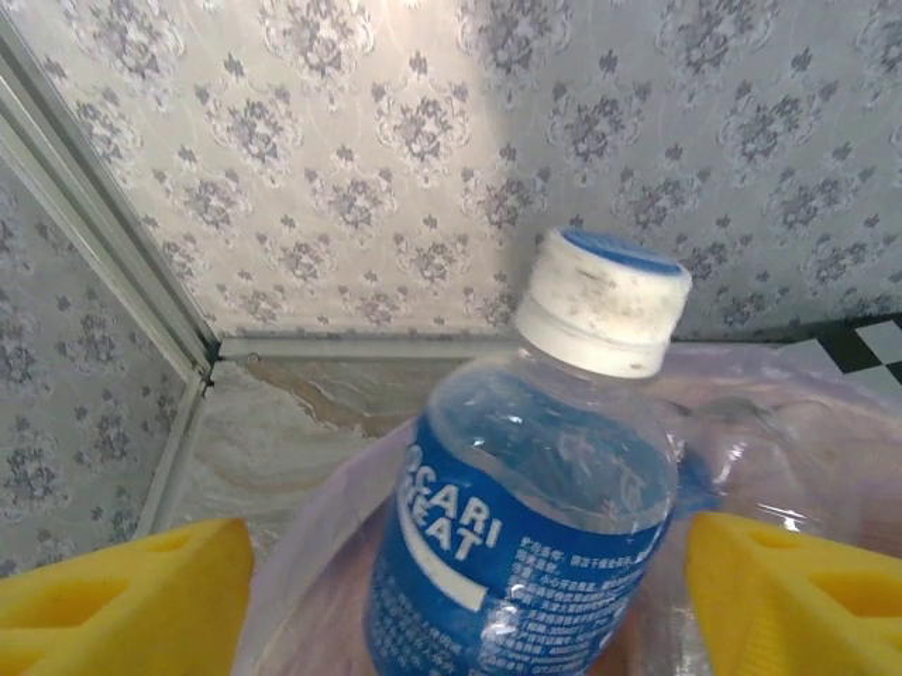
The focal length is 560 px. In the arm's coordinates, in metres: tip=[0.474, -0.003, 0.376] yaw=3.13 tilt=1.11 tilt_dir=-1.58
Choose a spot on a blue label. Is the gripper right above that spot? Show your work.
Blue label: pixel (489, 587)
Going straight down, the gripper lands at: (467, 575)
Gap right in the picture ≈ 0.004 m
Gap up in the picture ≈ -0.002 m
Picture right, in the arm's axes = (cos(yaw), sin(yaw)) = (cos(3.13), sin(3.13)) = (-1.000, 0.012)
Picture up, in the arm's axes = (-sin(yaw), cos(yaw)) = (-0.012, -1.000)
Move = gap right × picture right + gap up × picture up = 0.004 × (-1.000, 0.012) + (-0.002) × (-0.012, -1.000) = (-0.004, 0.002) m
Target = tip + move = (0.474, -0.003) + (-0.004, 0.002) = (0.470, -0.001) m
Distance to move = √((-0.004)² + 0.002²) = 0.004 m
Lined up (within 0.02 m)? 0.004 < 0.02, so yes
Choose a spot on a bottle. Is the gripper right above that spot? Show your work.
Bottle: pixel (530, 500)
Going straight down, the gripper lands at: (467, 575)
Gap right in the picture ≈ 0.012 m
Gap up in the picture ≈ 0.010 m
Picture right, in the arm's axes = (cos(yaw), sin(yaw)) = (cos(3.13), sin(3.13)) = (-1.000, 0.012)
Picture up, in the arm's axes = (-sin(yaw), cos(yaw)) = (-0.012, -1.000)
Move = gap right × picture right + gap up × picture up = 0.012 × (-1.000, 0.012) + 0.010 × (-0.012, -1.000) = (-0.012, -0.010) m
Target = tip + move = (0.474, -0.003) + (-0.012, -0.010) = (0.462, -0.013) m
Distance to move = √((-0.012)² + (-0.010)²) = 0.016 m
Lined up (within 0.02 m)? 0.016 < 0.02, so yes
